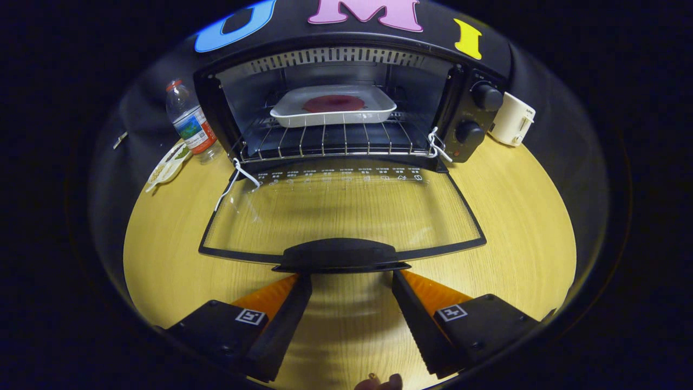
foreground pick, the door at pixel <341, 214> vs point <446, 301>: Point <446, 301>
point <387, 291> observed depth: 6 inches
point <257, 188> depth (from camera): 8 inches
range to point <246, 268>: 6 inches
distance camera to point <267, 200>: 8 inches
